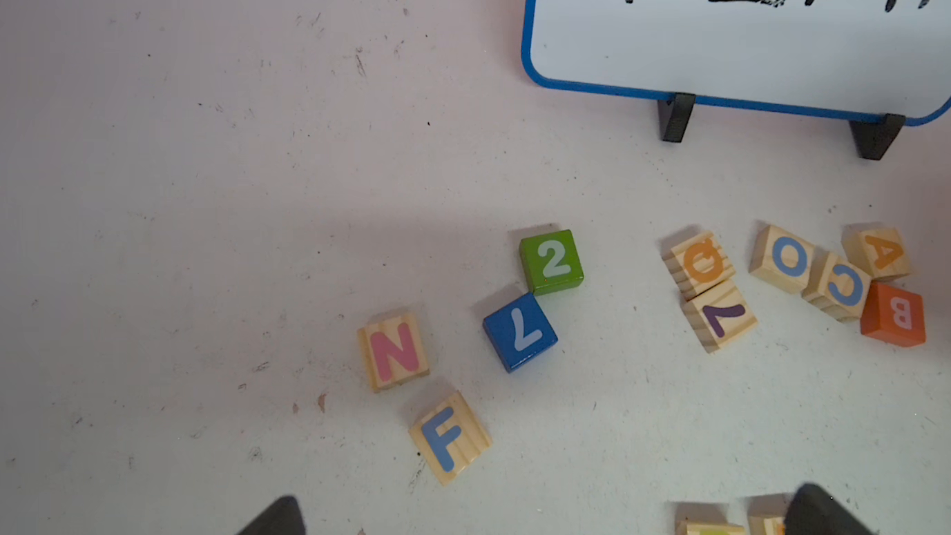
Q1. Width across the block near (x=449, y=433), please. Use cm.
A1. 2.9 centimetres.

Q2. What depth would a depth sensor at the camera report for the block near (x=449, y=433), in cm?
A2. 22.0 centimetres.

